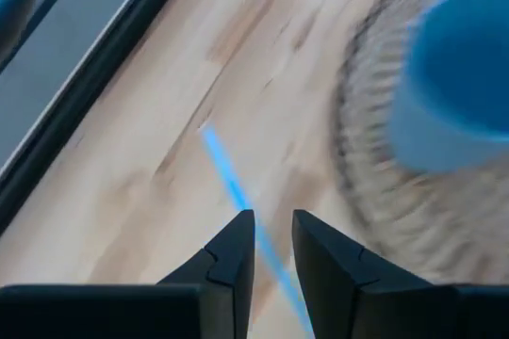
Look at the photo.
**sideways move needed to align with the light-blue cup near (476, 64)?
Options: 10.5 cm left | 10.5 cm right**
10.5 cm right

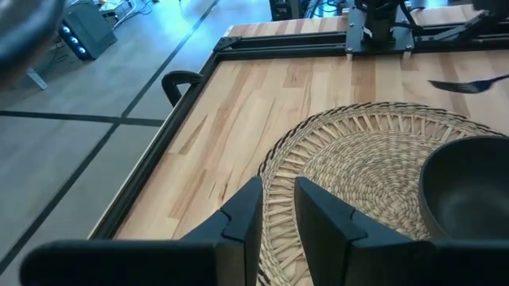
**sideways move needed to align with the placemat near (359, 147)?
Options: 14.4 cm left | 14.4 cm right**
14.4 cm right

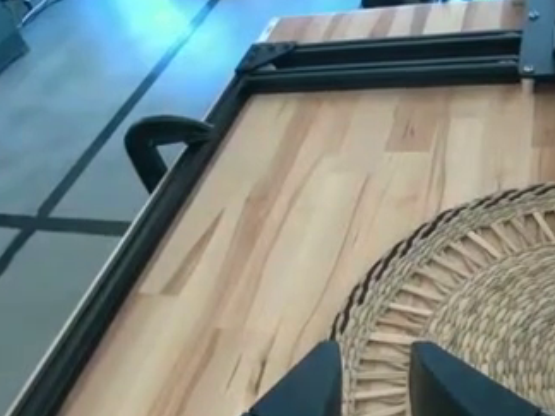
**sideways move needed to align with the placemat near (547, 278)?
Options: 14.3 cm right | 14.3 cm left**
14.3 cm right

